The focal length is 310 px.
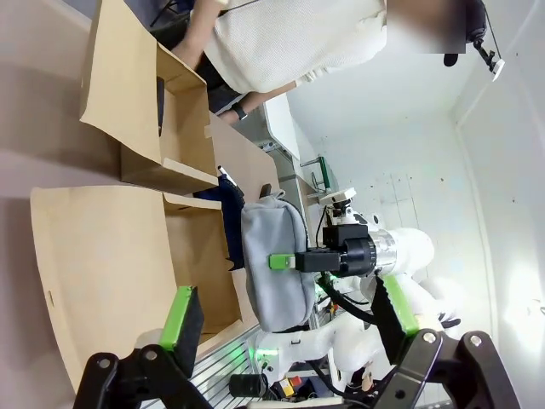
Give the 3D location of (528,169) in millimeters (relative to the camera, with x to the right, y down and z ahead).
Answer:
(2189, -334, 1980)

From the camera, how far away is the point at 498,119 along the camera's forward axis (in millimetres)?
2256

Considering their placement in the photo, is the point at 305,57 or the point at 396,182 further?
the point at 396,182

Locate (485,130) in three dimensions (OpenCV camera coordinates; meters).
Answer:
(2.147, -0.786, 2.522)

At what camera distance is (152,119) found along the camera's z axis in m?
0.429

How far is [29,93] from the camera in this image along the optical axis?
0.963ft

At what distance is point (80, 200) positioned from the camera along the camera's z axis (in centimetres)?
29.5

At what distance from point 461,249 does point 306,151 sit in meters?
2.053

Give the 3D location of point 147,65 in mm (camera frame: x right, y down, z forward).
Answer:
(-196, -226, 424)

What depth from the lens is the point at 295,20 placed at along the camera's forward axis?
728 millimetres

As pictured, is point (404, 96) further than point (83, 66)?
Yes

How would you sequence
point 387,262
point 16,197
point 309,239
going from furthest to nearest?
point 309,239 → point 387,262 → point 16,197

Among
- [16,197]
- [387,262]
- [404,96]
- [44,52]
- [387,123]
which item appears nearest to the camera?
[16,197]

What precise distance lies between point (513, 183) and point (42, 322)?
10.453 ft

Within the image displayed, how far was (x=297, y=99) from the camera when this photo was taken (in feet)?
9.098

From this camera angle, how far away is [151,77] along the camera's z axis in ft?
1.434

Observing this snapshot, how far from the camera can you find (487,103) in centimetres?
236.7

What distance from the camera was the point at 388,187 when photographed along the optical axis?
3.203m

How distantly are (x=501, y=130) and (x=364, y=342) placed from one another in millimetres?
2550

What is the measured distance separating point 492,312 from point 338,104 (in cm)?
280.2

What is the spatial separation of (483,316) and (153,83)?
3.631m

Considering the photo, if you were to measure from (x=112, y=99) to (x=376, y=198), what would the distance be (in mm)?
3205
